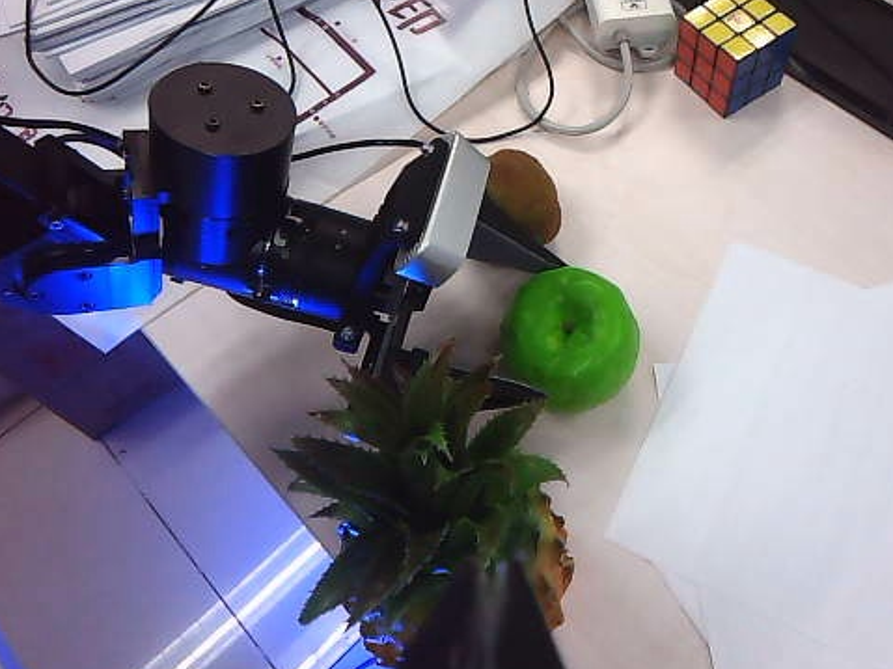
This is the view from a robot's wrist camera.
Moving straight along its axis, the tool tip reaches the level of the apple seen at (x=569, y=327) after 0.306 m.
Measured at the fingertips, my distance to the pineapple seen at (x=429, y=494) is 0.199 m.
The lateral move that lines the hand up with the apple seen at (x=569, y=327) is 0.002 m right.
